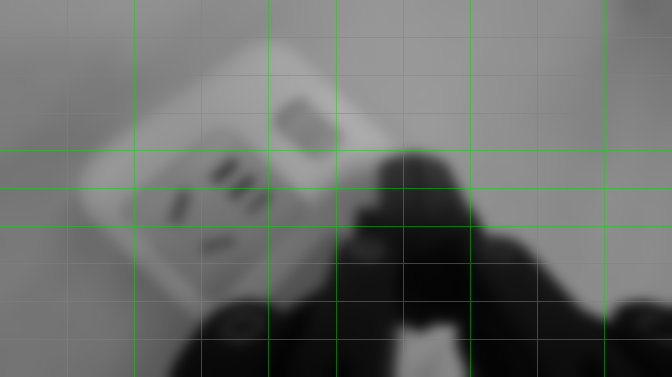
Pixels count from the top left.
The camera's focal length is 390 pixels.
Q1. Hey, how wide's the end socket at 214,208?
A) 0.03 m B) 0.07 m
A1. A

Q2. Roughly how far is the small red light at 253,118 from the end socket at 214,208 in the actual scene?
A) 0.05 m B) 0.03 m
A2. B

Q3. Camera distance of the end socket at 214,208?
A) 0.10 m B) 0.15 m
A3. A

